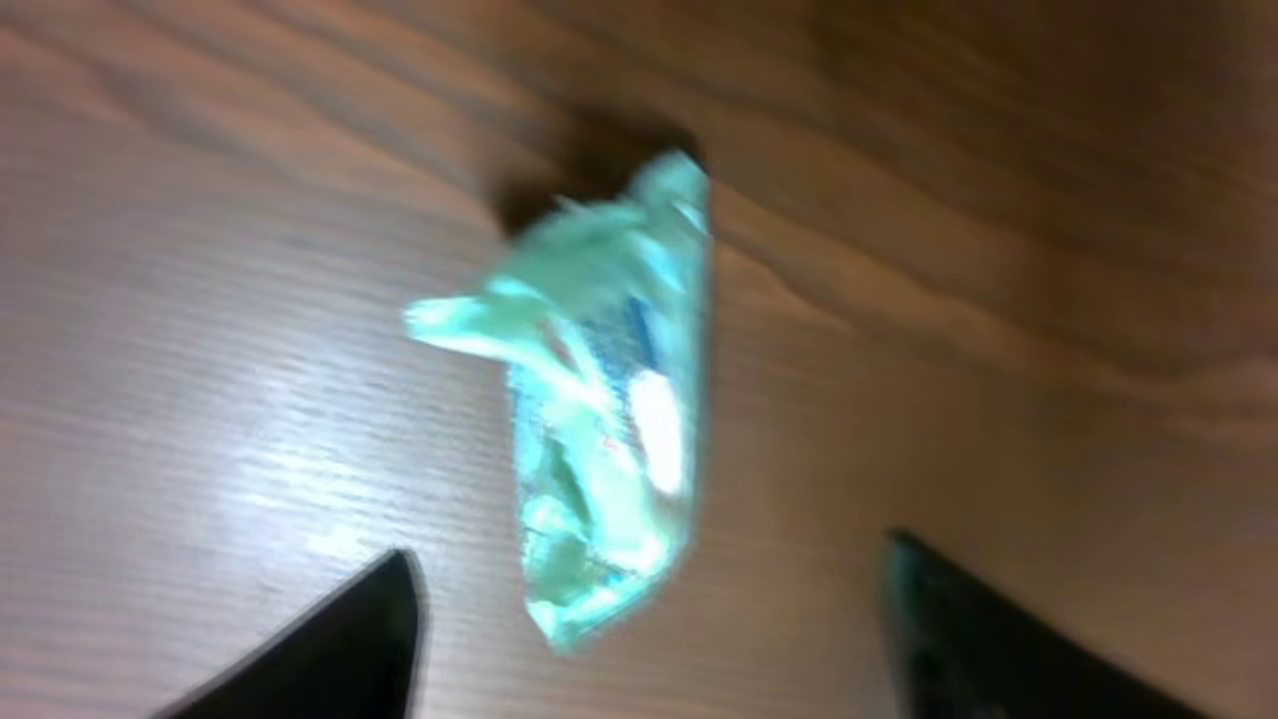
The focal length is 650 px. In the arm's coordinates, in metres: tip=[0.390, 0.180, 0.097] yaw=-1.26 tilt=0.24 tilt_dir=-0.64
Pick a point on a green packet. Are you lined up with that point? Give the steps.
Green packet: pixel (584, 310)
Spot straight below the gripper: (580, 426)
Offset right in the image ~ 0.001 m
Offset up in the image ~ 0.028 m
Image right, in the arm's axes = (cos(yaw), sin(yaw)) = (cos(-1.26), sin(-1.26)) = (0.306, -0.952)
Image up, in the arm's axes = (-sin(yaw), cos(yaw)) = (0.952, 0.306)
Move = offset right * image right + offset up * image up = 0.001 * (0.306, -0.952) + 0.028 * (0.952, 0.306) = (0.027, 0.008) m
Target = tip + move = (0.390, 0.180) + (0.027, 0.008) = (0.417, 0.188) m
Distance to move = sqrt(0.027**2 + 0.008**2) = 0.028 m
Lined up (within 0.02 m)? 0.028 >= 0.02, so no
